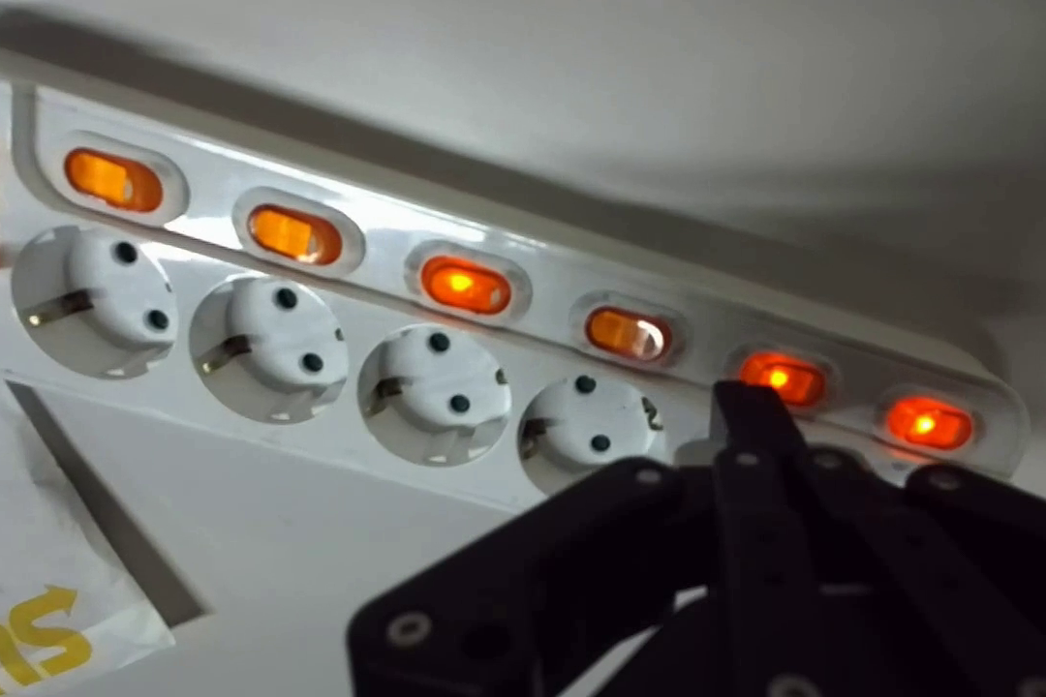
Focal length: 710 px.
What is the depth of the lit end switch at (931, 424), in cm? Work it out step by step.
Physical size ≈ 2.5 cm
Edges: (884, 413), (973, 434)
Size in pixels = √((973 − 884)² + (434 − 413)²) = 91 px
Depth = focal length × physical size ÷ size in pixels = 710 × 2.5 ÷ 91 = 19.5 cm
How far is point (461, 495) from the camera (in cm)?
19.2
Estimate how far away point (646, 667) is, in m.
0.08
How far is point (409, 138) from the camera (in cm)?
19.4
